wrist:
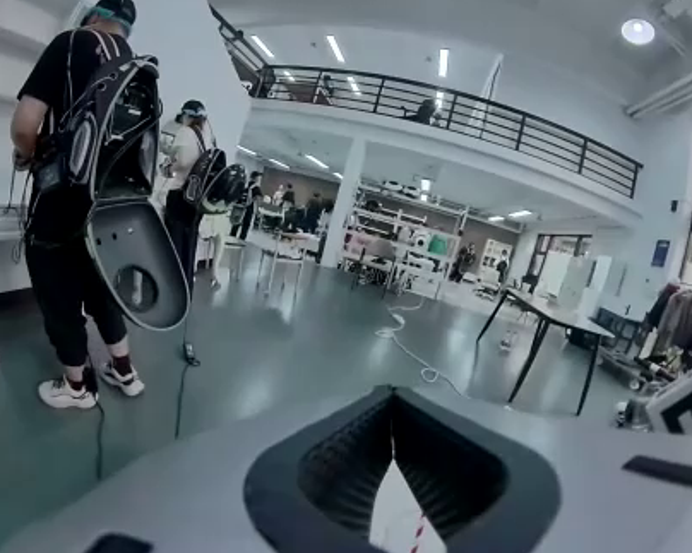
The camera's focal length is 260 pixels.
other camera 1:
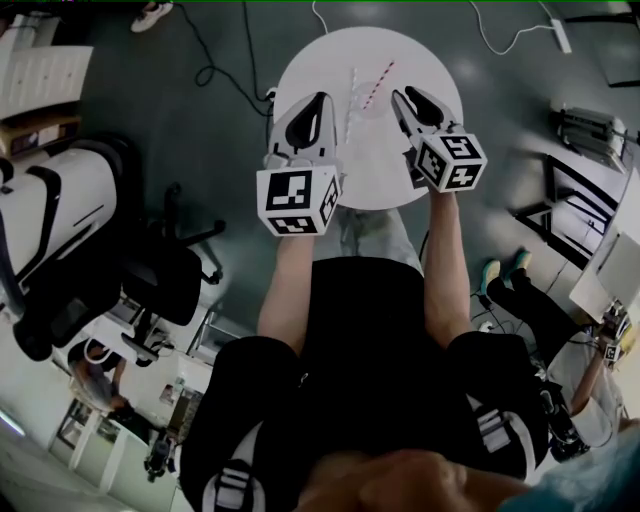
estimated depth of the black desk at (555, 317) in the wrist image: 1.57 m.
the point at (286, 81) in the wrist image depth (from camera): 4.94 m.
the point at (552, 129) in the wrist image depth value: 3.29 m.
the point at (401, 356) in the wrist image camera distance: 2.18 m.
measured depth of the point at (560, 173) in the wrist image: 3.13 m.
